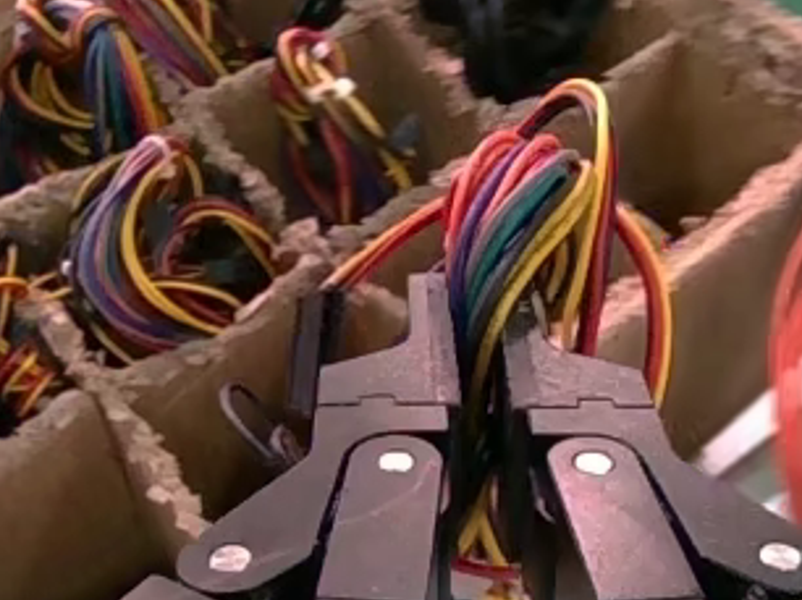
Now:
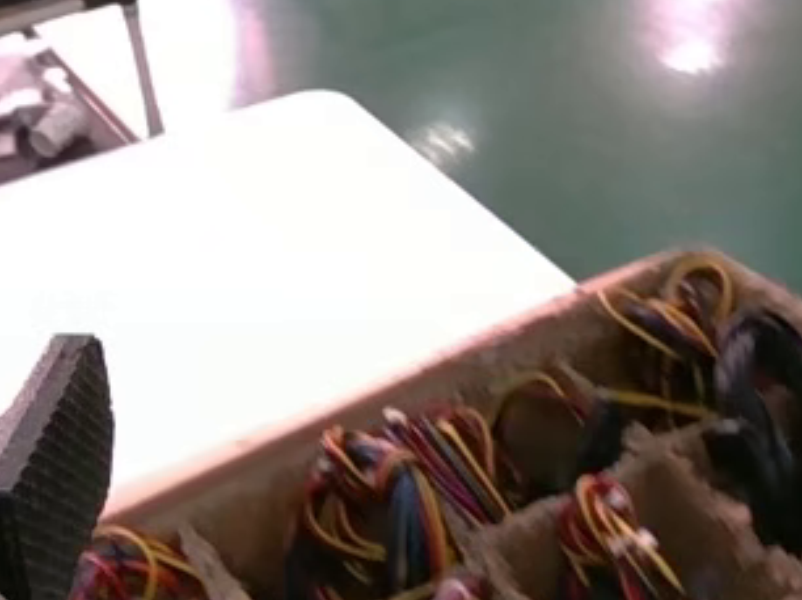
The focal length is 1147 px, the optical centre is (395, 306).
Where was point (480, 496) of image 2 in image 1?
[195, 59]
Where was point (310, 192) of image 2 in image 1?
out of view
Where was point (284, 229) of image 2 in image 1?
out of view
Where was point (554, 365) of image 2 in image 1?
out of view
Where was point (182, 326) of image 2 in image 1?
out of view
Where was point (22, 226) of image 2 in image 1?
out of view
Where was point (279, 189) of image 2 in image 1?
out of view
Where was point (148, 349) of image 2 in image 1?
out of view
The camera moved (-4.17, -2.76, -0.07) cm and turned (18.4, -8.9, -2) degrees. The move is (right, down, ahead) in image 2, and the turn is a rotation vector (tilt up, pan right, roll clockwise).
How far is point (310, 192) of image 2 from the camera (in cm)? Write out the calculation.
Same point in image 1: out of view, so can't triangulate
Depth ≈ 112.2 cm
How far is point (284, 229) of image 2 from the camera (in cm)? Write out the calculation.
Same point in image 1: out of view, so can't triangulate
Depth ≈ 107.4 cm
